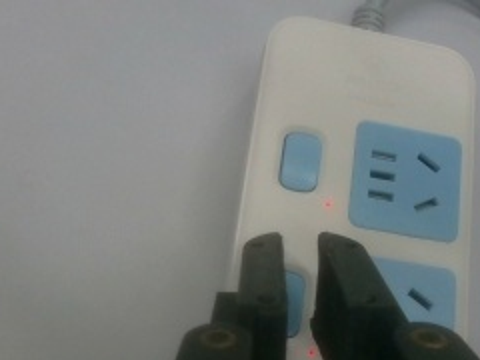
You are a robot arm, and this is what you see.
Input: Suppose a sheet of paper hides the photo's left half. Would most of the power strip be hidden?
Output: no
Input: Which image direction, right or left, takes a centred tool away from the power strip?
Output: left
